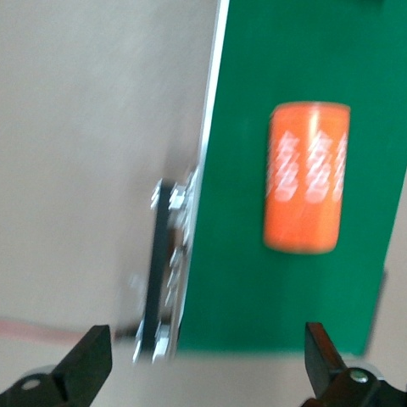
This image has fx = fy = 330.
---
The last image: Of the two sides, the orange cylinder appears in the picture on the right.
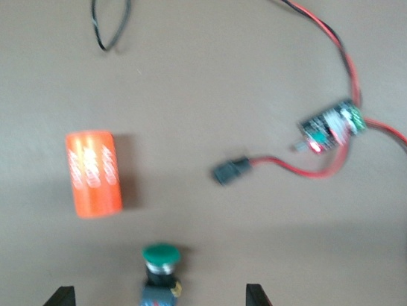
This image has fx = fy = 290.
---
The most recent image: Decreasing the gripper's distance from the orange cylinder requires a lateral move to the left.
